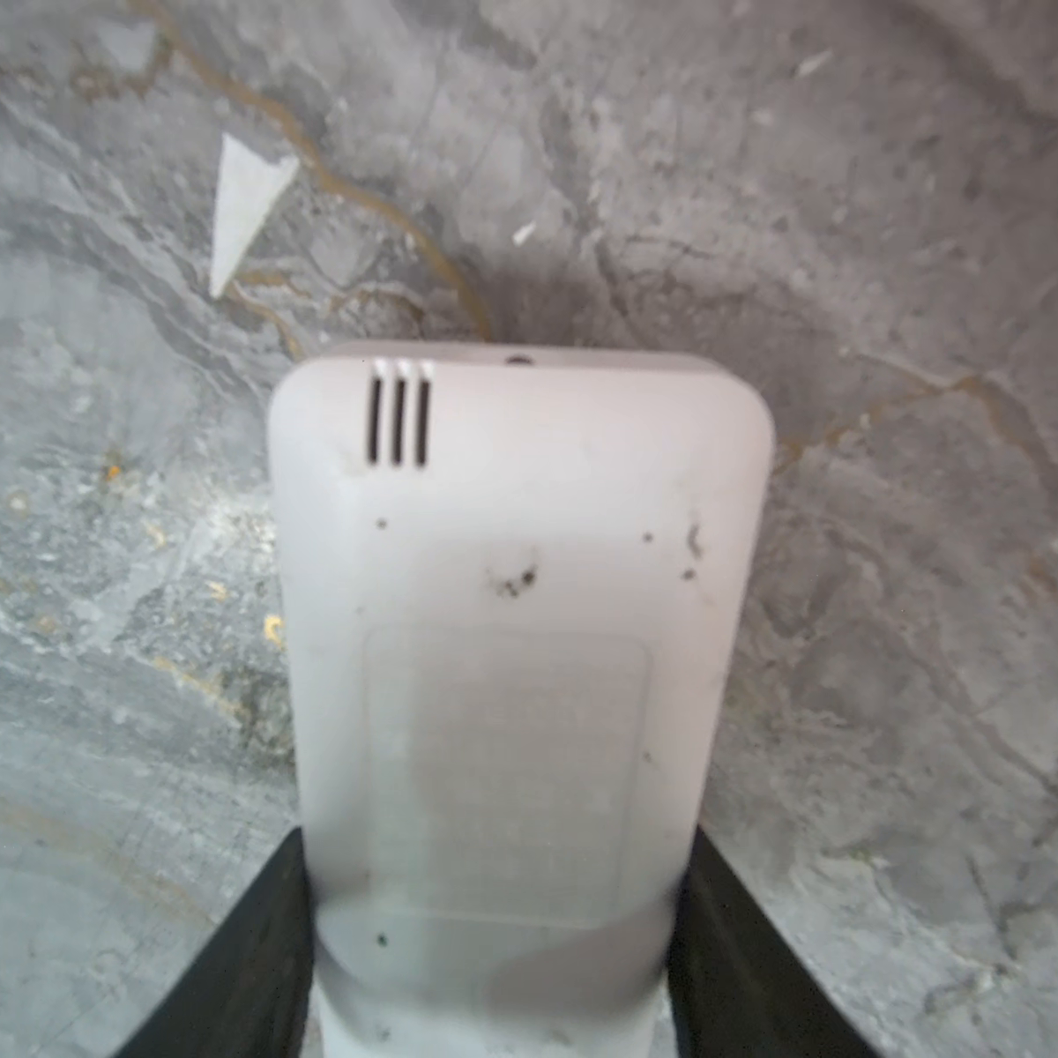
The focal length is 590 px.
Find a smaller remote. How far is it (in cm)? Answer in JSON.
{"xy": [517, 642], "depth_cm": 6.5}
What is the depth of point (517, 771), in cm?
7.1
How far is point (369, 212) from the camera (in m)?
0.078
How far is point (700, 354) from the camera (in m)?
0.080
